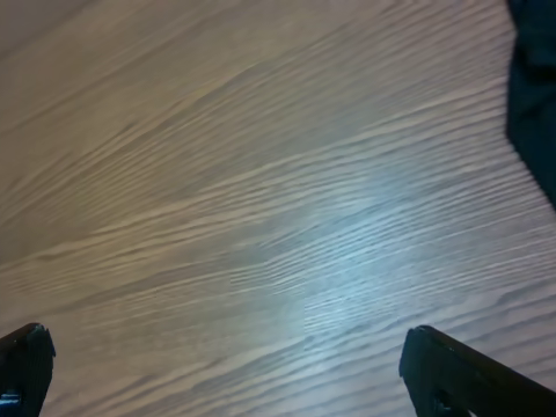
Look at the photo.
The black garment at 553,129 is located 0.317 meters from the end effector's fingertips.
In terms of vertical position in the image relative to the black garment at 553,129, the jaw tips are further down.
